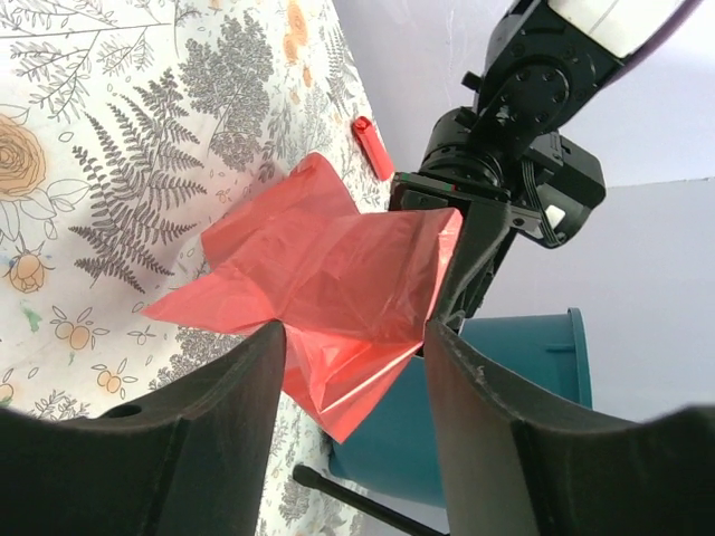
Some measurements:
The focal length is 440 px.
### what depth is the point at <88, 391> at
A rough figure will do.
It's 0.24 metres away.

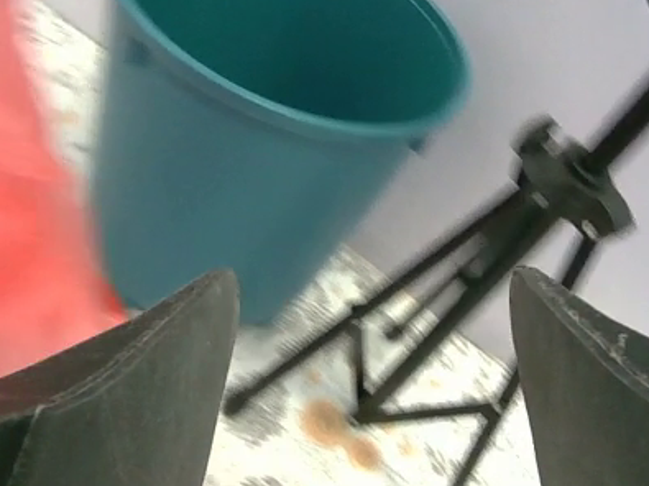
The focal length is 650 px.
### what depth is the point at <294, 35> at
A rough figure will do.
It's 0.54 metres away.

